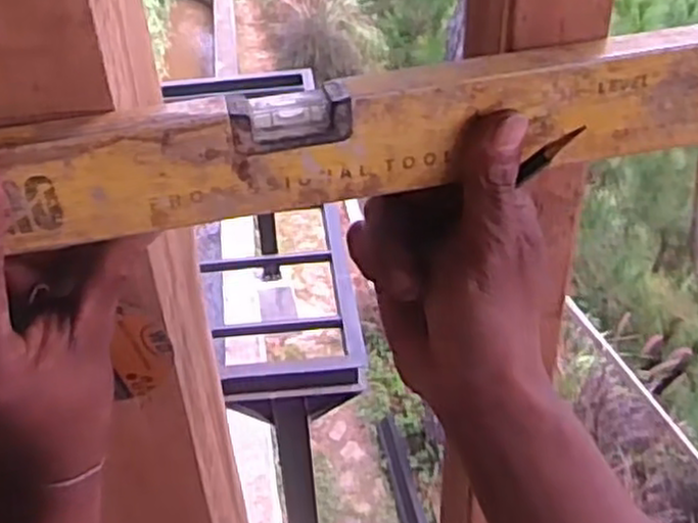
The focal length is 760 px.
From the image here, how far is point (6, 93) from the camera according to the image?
11.39 inches

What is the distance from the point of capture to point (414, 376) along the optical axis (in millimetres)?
364

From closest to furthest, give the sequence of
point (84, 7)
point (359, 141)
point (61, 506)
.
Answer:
1. point (84, 7)
2. point (359, 141)
3. point (61, 506)

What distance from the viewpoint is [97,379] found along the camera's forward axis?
32.7 centimetres

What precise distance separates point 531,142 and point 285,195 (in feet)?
0.354

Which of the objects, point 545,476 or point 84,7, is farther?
point 545,476

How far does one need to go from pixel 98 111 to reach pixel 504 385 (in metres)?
0.205

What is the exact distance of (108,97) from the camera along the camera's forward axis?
293 mm

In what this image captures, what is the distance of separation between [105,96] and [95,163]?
29mm

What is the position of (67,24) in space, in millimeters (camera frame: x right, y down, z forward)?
(-107, -90, 271)

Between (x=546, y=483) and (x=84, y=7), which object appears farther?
(x=546, y=483)

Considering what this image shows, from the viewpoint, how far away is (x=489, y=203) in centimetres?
31.8

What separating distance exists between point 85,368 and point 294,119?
0.138m

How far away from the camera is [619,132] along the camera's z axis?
33.7 centimetres

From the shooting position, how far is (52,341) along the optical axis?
307 millimetres

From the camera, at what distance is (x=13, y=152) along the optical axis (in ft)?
0.905

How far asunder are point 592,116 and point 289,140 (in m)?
0.130

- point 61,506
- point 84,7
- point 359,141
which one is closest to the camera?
point 84,7

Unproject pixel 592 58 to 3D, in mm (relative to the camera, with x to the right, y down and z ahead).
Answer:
(99, -84, 318)

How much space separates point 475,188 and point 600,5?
3.68 inches

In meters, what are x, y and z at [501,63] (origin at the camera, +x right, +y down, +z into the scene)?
(0.062, -0.082, 0.314)

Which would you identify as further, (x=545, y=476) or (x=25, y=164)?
(x=545, y=476)

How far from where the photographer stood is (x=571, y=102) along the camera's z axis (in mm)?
322
